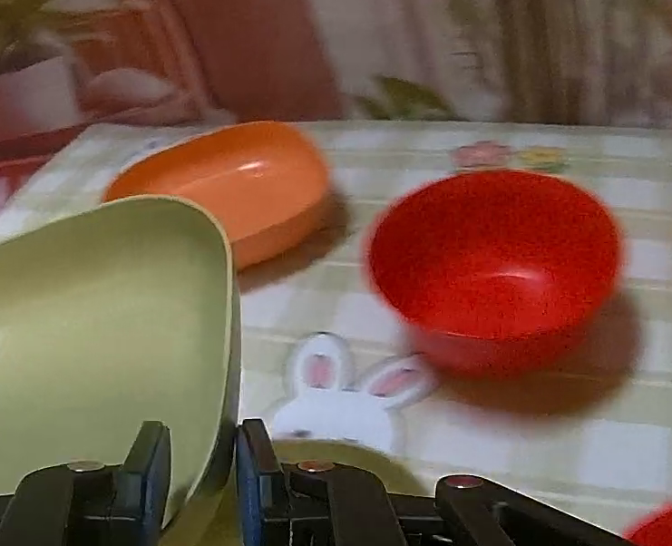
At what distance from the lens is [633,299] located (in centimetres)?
31.6

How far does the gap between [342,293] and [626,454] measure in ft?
0.564

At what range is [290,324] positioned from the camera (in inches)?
13.76

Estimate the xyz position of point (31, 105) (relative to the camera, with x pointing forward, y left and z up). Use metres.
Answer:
(0.641, 0.311, 0.177)

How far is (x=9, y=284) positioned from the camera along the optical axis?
0.695 ft

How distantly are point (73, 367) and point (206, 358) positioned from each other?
0.048 metres

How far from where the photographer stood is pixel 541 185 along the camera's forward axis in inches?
12.58

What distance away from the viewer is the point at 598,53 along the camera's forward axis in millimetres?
462

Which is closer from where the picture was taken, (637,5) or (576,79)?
(637,5)

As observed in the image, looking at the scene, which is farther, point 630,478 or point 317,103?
point 317,103

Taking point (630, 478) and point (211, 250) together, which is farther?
point (630, 478)

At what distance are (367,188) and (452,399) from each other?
186 mm

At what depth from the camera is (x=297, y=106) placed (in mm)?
588

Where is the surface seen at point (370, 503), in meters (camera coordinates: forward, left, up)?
(0.088, -0.005, -0.031)

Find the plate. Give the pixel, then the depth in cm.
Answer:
(68, 331), 20.3 cm

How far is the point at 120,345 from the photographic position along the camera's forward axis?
0.194 metres

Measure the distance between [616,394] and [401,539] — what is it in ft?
0.749

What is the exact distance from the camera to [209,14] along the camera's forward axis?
0.536 m
